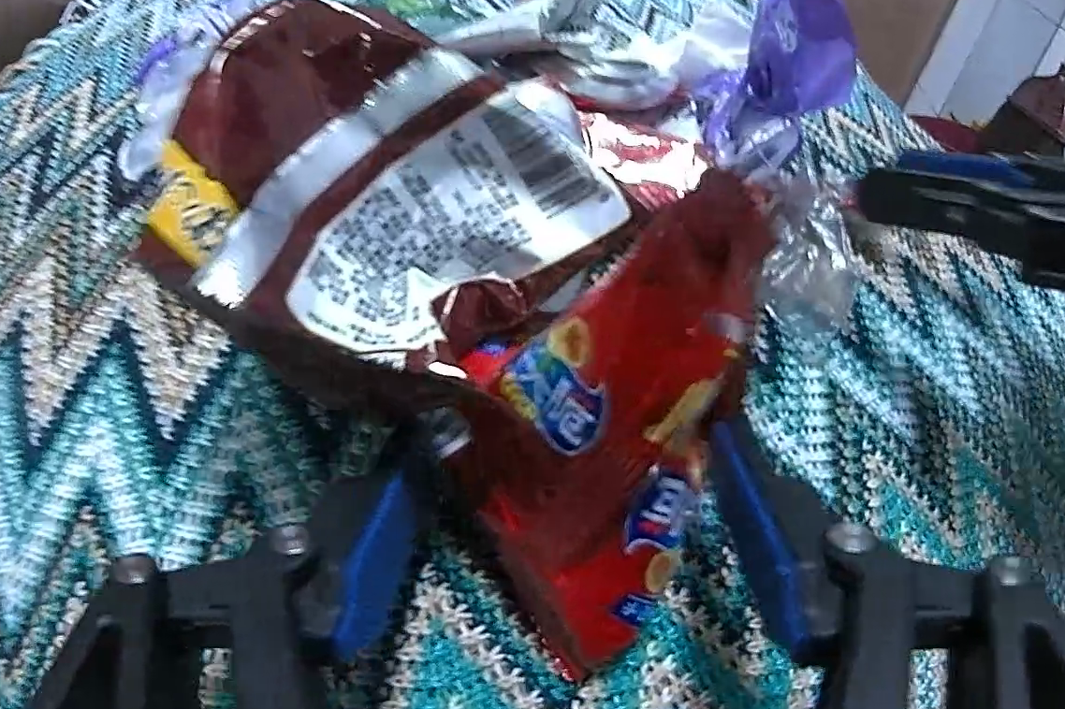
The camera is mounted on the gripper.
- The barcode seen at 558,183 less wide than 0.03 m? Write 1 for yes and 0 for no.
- 1
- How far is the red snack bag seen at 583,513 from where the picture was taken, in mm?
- Approximately 90 mm.
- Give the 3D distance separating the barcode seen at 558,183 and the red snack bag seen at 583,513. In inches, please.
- Approximately 2.9 in.
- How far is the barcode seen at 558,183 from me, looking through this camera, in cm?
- Approximately 13.1 cm.
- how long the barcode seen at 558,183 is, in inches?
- Approximately 1.0 in.
